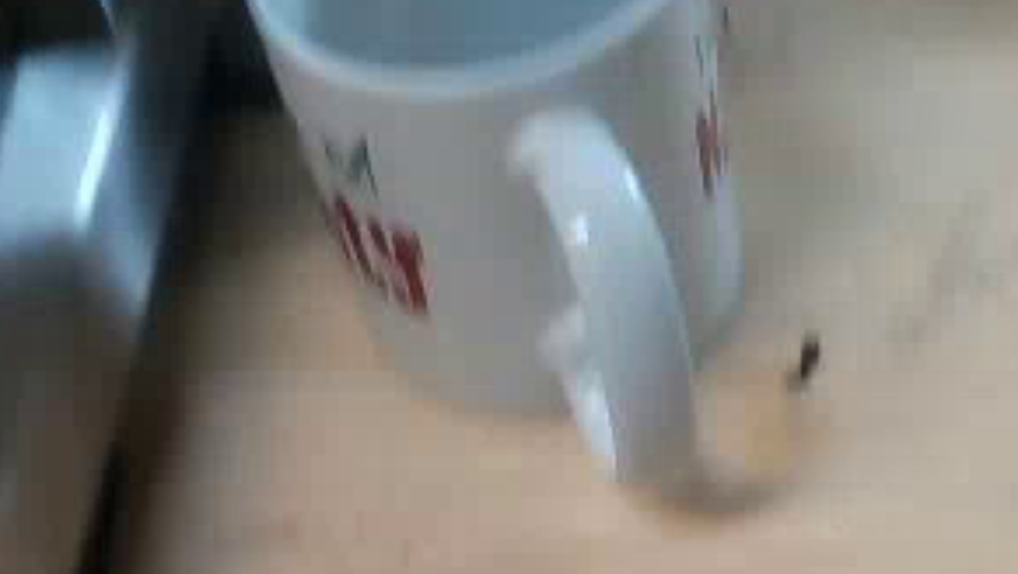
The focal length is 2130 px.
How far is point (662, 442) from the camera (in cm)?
37.6
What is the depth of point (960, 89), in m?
0.482
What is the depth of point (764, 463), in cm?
41.4
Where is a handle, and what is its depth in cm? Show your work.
Location: (617, 348)
Edge pixels: (574, 110), (640, 486)
Apparent size = √((640 − 574)² + (486 − 110)²) = 382 px
True size ≈ 7.0 cm
Depth = focal length × true size ÷ apparent size = 2130 × 7.0 ÷ 382 = 39.0 cm
